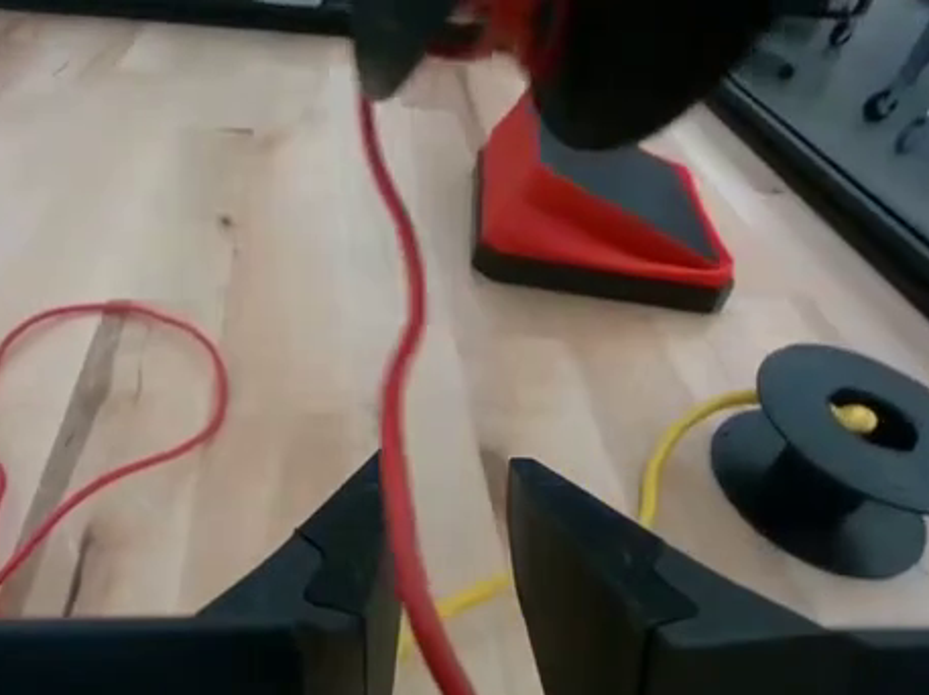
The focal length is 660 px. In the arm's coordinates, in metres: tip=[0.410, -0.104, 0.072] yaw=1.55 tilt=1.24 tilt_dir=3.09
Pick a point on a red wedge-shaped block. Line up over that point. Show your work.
Red wedge-shaped block: at (598, 214)
Spot straight below the gripper: (409, 689)
Offset right in the picture ≈ 0.073 m
Offset up in the picture ≈ 0.175 m
Picture right, in the arm's axes = (cos(yaw), sin(yaw)) = (cos(1.55), sin(1.55)) = (0.021, 1.000)
Picture up, in the arm's axes = (-sin(yaw), cos(yaw)) = (-1.000, 0.021)
Move = offset right × picture right + offset up × picture up = 0.073 × (0.021, 1.000) + 0.175 × (-1.000, 0.021) = (-0.173, 0.077) m
Target = tip + move = (0.410, -0.104) + (-0.173, 0.077) = (0.237, -0.027) m
Length of the move = √((-0.173)² + 0.077²) = 0.189 m
Lined up to begin with (within 0.02 m)? 0.189 ≥ 0.02, so no
